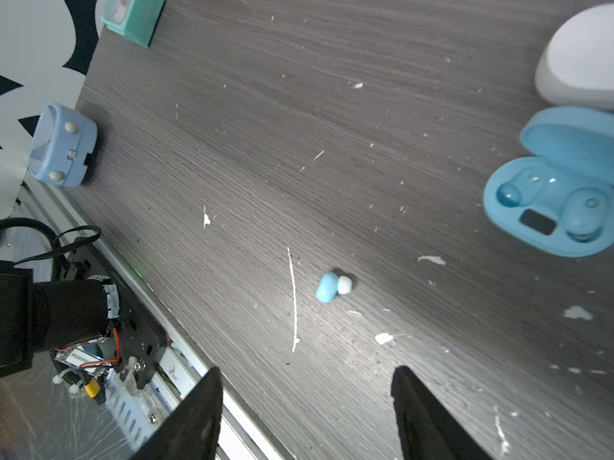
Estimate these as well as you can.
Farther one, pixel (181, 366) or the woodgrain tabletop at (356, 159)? pixel (181, 366)
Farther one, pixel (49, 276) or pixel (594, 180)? pixel (49, 276)
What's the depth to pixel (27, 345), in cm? 21.9
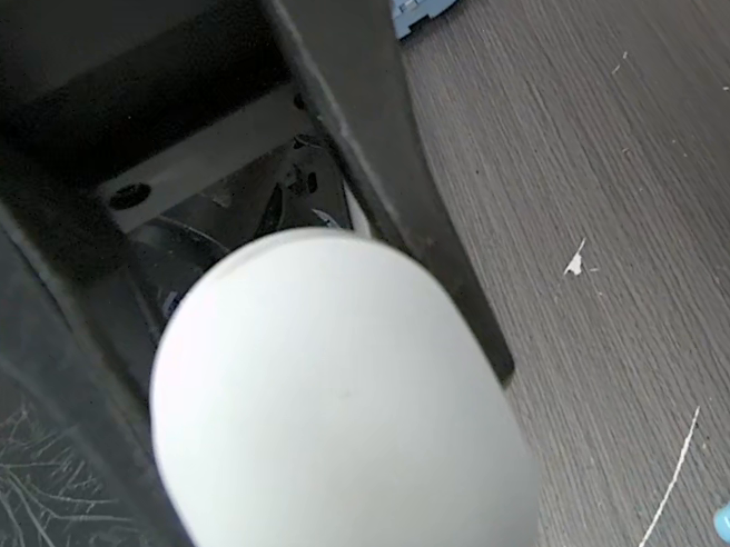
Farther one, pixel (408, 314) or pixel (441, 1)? pixel (441, 1)
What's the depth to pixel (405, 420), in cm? 10.0
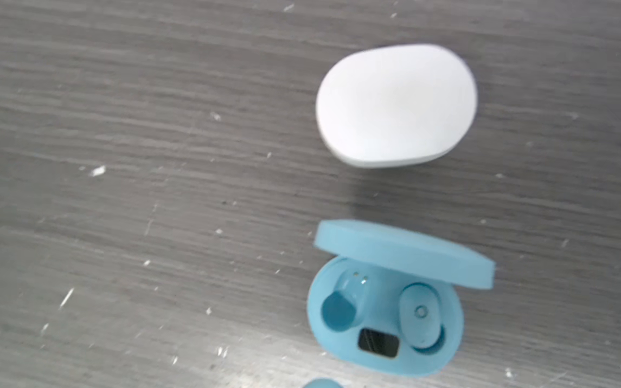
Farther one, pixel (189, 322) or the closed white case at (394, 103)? pixel (189, 322)
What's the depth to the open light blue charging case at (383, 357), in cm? 13.6
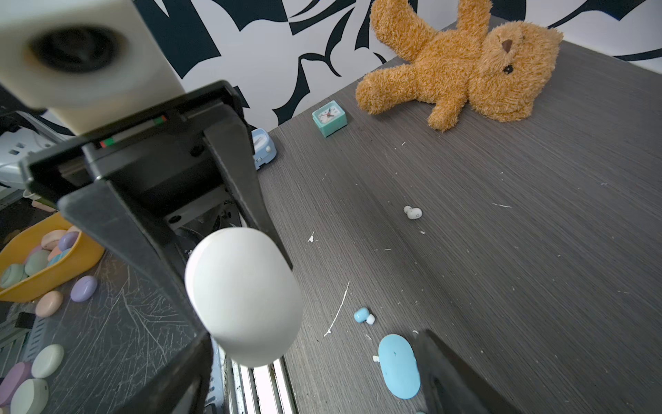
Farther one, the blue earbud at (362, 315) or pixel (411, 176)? pixel (411, 176)
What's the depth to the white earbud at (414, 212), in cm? 36.0
